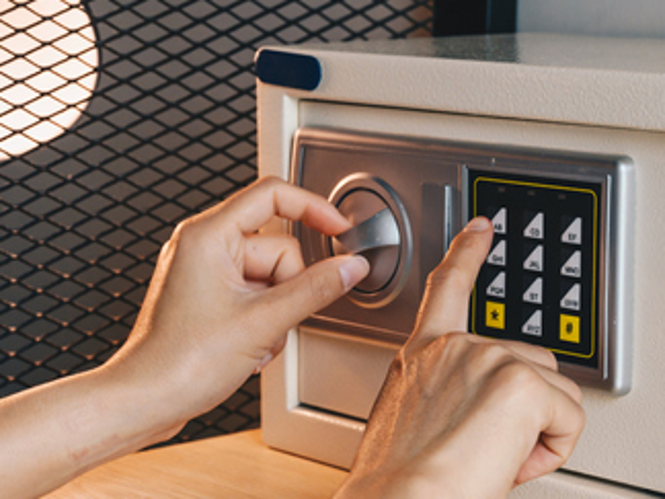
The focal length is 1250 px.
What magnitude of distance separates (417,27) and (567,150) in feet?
1.48

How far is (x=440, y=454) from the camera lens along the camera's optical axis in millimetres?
548

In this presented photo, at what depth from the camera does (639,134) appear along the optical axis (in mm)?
632

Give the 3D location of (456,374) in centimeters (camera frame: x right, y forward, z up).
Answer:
(6, 58, -6)

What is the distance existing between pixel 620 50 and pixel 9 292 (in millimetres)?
838

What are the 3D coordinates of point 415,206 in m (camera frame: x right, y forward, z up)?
(0.05, 0.73, 0.03)

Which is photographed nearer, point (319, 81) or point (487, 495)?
point (487, 495)

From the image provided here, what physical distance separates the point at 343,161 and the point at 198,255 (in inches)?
4.6

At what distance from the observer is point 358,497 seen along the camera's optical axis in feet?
1.77

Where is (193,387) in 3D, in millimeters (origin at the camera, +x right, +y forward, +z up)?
(-81, 724, -80)

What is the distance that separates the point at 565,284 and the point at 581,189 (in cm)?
5

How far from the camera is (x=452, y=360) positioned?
592 millimetres

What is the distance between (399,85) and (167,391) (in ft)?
0.73

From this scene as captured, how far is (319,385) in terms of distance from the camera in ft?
2.68

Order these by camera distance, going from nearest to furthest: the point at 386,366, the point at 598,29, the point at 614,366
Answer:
the point at 614,366 → the point at 386,366 → the point at 598,29

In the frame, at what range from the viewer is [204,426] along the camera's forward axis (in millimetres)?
1019

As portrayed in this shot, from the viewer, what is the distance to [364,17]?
106 centimetres

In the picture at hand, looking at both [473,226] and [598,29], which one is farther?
[598,29]

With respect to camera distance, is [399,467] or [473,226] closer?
[399,467]

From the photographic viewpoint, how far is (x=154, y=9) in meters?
1.37

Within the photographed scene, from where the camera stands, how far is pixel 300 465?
2.68 feet

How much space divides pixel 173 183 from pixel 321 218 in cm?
52

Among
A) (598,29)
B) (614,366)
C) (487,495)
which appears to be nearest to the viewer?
(487,495)
